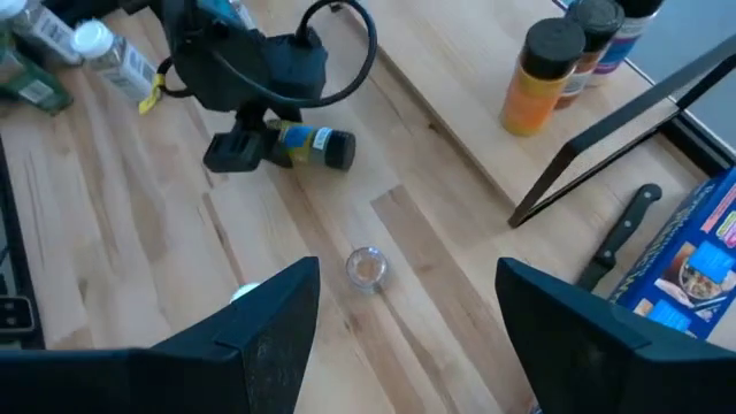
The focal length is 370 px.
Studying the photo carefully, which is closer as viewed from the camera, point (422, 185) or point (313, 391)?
point (313, 391)

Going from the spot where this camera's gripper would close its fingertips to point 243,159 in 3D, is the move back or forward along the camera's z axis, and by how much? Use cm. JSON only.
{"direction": "forward", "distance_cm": 22.4}

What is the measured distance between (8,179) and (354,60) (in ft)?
1.670

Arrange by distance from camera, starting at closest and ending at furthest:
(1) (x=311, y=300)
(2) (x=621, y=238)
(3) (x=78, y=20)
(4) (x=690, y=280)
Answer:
(1) (x=311, y=300)
(4) (x=690, y=280)
(2) (x=621, y=238)
(3) (x=78, y=20)

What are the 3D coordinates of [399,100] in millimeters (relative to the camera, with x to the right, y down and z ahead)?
(31, -136, 471)

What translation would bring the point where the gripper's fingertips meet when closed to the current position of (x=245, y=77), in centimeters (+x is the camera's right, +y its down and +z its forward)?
(-10.3, -11.2, 15.4)

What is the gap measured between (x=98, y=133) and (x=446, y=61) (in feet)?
1.595

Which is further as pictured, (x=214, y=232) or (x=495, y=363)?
(x=214, y=232)

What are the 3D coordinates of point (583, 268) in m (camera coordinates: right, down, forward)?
(0.213, 0.062, 0.377)

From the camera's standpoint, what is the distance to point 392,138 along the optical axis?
17.89 inches

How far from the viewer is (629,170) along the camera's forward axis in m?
0.402

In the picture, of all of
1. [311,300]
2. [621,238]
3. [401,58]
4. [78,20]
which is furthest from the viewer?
[78,20]

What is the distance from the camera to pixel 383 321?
38.6cm

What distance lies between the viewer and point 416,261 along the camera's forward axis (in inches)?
15.81

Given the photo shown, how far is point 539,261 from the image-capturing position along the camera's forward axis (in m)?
0.385

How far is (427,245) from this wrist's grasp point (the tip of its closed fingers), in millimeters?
301

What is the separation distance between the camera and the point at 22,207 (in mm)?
493

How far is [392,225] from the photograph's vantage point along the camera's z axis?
0.418m

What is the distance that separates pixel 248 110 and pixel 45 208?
13.96 inches

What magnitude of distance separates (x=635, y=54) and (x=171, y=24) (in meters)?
0.492

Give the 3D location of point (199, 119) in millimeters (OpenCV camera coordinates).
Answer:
(-239, -122, 503)

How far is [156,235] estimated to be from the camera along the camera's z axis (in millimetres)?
453

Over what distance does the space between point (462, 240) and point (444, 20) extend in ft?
0.881

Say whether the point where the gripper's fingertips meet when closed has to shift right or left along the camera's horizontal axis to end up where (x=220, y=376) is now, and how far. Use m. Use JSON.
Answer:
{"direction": "left", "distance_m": 0.032}

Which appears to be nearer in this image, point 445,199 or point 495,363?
point 495,363

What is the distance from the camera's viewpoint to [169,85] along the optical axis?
20.98 inches

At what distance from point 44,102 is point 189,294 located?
0.368 meters
